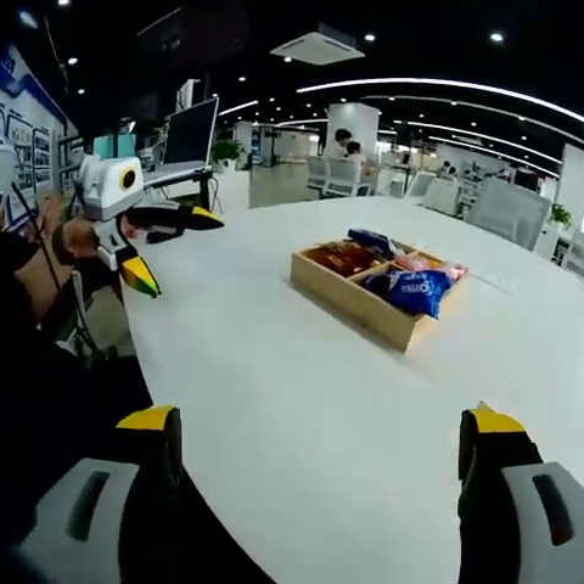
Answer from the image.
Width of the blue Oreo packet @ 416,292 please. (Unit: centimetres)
4.1
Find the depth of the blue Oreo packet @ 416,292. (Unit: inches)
9.6
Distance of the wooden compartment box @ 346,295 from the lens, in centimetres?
31.2
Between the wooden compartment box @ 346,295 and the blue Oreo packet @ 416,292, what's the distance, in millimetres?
94
